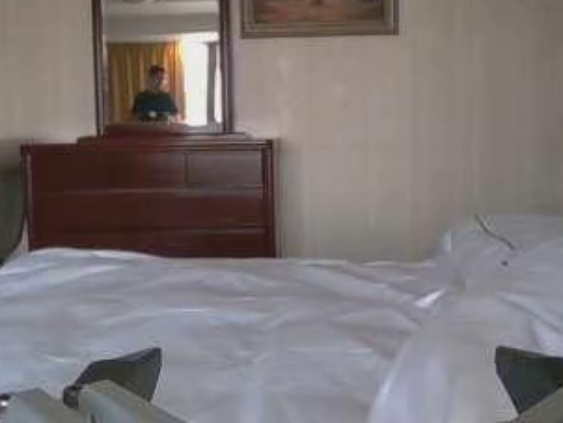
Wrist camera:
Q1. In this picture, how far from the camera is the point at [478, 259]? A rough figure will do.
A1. The point at [478, 259] sits about 1.5 metres away.

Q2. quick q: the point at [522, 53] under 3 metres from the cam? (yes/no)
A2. No

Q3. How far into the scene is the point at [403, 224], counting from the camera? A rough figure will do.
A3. Roughly 3.8 metres from the viewpoint.

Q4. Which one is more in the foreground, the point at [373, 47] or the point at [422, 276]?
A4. The point at [422, 276] sits closer.

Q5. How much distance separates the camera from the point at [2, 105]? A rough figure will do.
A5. The point at [2, 105] sits about 3.8 metres away.

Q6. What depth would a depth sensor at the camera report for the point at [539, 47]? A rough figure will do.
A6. Around 3.6 metres.

